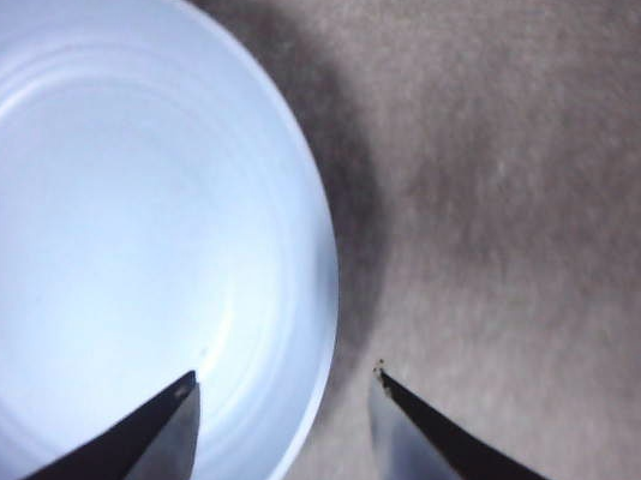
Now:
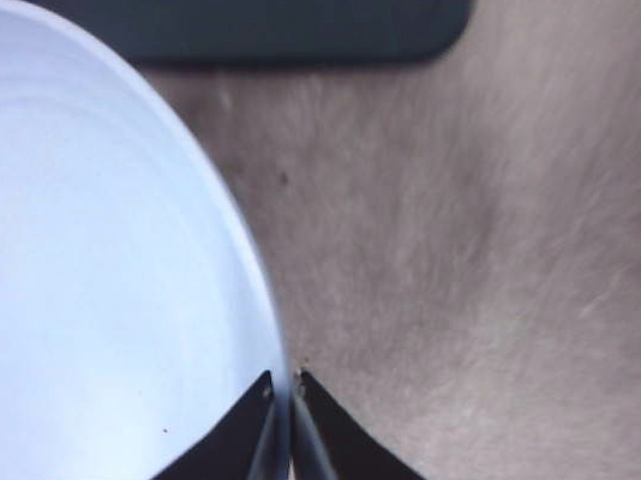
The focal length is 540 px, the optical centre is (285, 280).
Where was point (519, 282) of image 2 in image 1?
[570, 220]
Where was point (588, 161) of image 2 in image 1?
out of view
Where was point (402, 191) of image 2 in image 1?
[403, 83]
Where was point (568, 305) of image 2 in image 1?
[640, 254]
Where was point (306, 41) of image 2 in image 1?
out of view
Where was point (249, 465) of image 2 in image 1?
on the gripper
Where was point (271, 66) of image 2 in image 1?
out of view
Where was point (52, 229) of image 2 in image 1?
out of view
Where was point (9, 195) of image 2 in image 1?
out of view
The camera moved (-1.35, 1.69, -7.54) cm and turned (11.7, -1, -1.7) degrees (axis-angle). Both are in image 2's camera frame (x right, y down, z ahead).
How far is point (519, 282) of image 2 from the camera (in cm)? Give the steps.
Same point in image 1: (570, 220)
Lens distortion: small
Without the rotation = (570, 220) rotated by (-11.7, 1, 1.7) degrees = (582, 339)
Disparity in x = 582 - 519 = 63 px
Pixels from centre = 582 - 285 = 297 px
Depth = (focal length × move right - pixels from centre × move ahead) / disparity = (540 × (-1.35) - 297 × (-7.54)) / 63 = (-729 - (-2239.38)) / 63 = 1510.38 / 63 = 24.0 cm
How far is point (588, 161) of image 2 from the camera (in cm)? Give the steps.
Same point in image 1: out of view, so can't triangulate
Depth ≈ 23.2 cm
